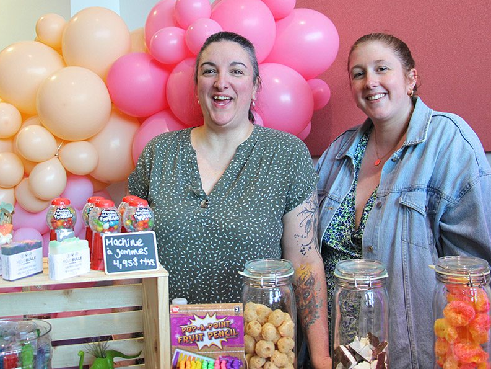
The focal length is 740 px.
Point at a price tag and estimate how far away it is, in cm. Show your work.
Pixel: (129, 252)
Endpoints: (104, 253), (157, 250)
Size in the image = √((157 − 104)² + (253 − 250)²) = 53 px
Physical size ≈ 10.4 cm
Distance = focal length × physical size / size in the image = 740 × 10.4 / 53 = 145.2 cm
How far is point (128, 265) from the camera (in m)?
1.44
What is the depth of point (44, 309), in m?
1.58
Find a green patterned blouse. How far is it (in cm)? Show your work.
Pixel: (221, 213)
Endpoints: (160, 261), (301, 142)
Size in the image = √((301 − 160)² + (261 − 142)²) = 185 px
Physical size ≈ 43.9 cm
Distance = focal length × physical size / size in the image = 740 × 43.9 / 185 = 175.6 cm
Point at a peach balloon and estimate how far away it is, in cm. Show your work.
Pixel: (23, 72)
Endpoints: (4, 100), (44, 44)
Size in the image = √((44 − 4)² + (100 − 44)²) = 69 px
Physical size ≈ 19.3 cm
Distance = focal length × physical size / size in the image = 740 × 19.3 / 69 = 207.0 cm
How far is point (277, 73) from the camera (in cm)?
198.9
